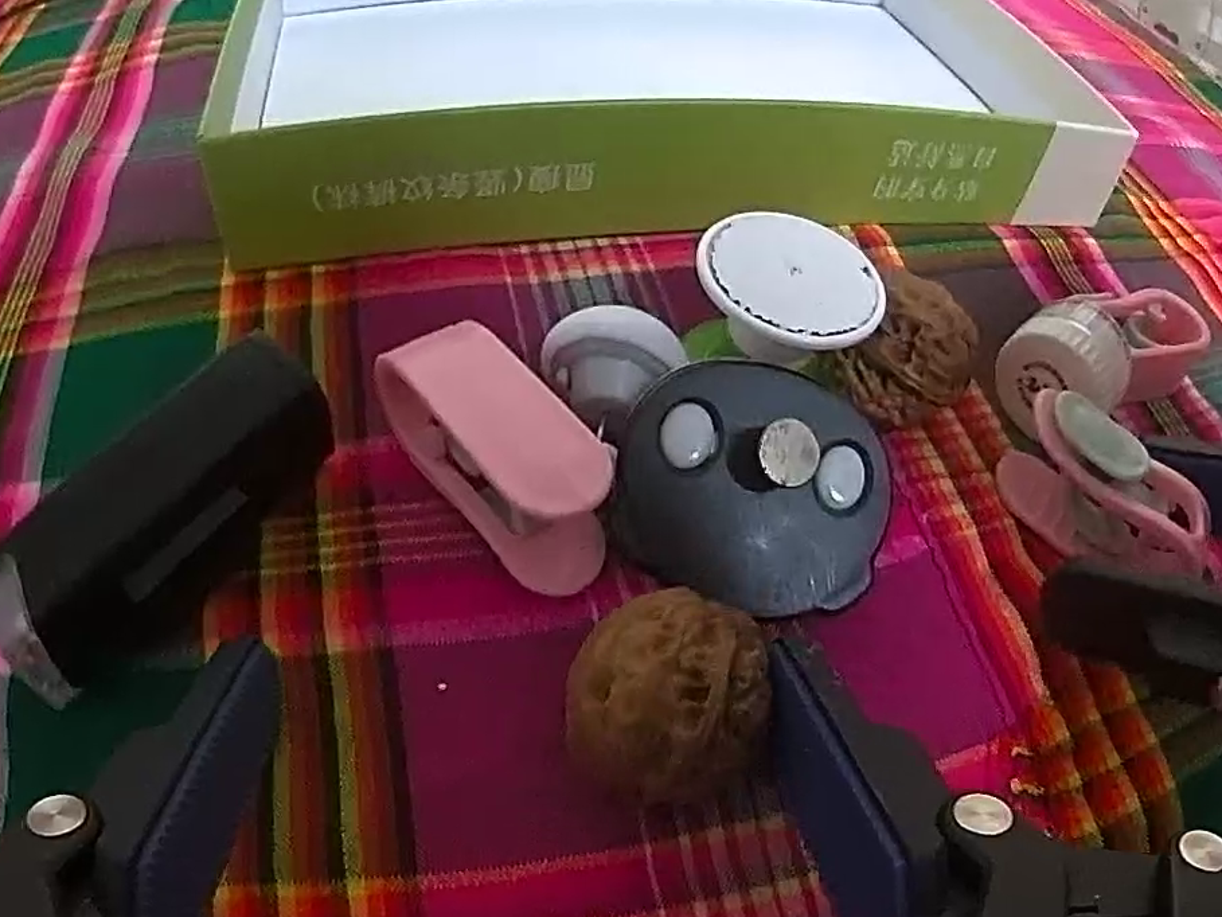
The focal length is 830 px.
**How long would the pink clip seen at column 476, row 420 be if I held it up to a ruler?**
4.7 cm

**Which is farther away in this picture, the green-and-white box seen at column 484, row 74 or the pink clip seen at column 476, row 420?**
The green-and-white box

